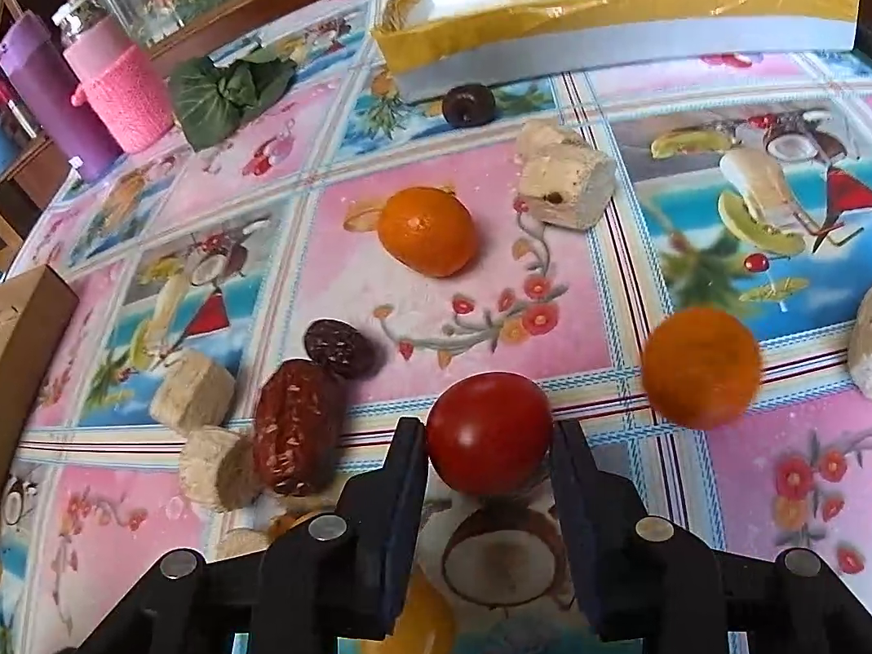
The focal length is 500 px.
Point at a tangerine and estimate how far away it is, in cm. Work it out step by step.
Pixel: (425, 227)
Edge pixels: (392, 195), (464, 267)
Apparent span = √((464 - 392)² + (267 - 195)²) = 102 px
True span ≈ 3.7 cm
Depth = focal length · true span / apparent span = 500 · 3.7 / 102 = 18.1 cm
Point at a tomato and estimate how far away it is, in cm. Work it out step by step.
Pixel: (489, 425)
Edge pixels: (489, 372), (489, 495)
Apparent span = 495 - 372 = 123 px
True span ≈ 3.1 cm
Depth = focal length · true span / apparent span = 500 · 3.1 / 123 = 12.6 cm
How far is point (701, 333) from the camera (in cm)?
12.0
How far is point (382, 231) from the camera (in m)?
0.18
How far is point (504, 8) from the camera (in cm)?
22.2
